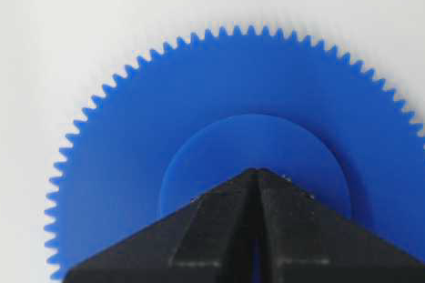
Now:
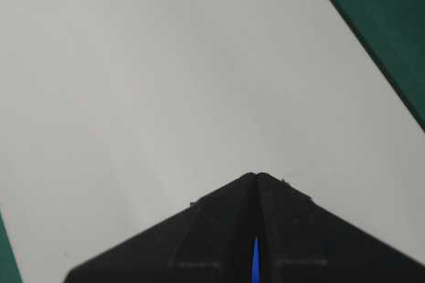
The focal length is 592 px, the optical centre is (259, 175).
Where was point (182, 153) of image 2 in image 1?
out of view
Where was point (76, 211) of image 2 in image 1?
out of view
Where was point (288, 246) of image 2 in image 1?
on the gripper
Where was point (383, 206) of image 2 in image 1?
out of view
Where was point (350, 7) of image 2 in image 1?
out of view
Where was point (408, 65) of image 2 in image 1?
out of view
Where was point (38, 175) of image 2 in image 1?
out of view
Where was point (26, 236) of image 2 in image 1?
out of view
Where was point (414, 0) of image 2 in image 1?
out of view
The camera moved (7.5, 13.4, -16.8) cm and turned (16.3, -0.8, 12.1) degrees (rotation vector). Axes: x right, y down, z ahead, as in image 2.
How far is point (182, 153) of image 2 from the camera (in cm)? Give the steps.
Same point in image 1: out of view, so can't triangulate
Estimated depth ≈ 33.2 cm
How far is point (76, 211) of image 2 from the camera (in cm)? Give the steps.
Same point in image 1: out of view, so can't triangulate
Estimated depth ≈ 32.1 cm
